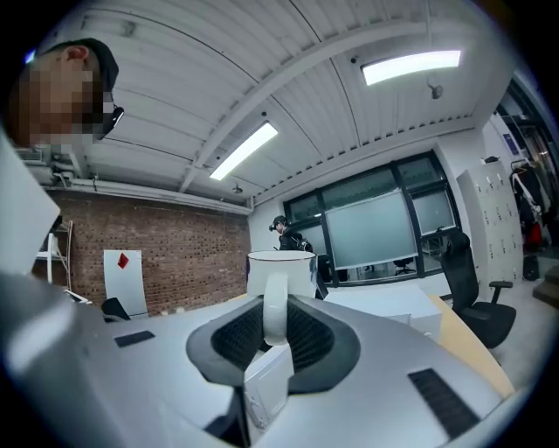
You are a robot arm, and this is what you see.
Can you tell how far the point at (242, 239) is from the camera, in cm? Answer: 356.4 cm
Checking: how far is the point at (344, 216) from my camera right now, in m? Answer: 2.653 m
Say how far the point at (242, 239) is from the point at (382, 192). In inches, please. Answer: 138.6 in
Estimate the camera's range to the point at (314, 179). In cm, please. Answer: 270.3 cm
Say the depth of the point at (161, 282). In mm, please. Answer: 1890 mm
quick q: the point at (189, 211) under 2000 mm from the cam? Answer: Nope
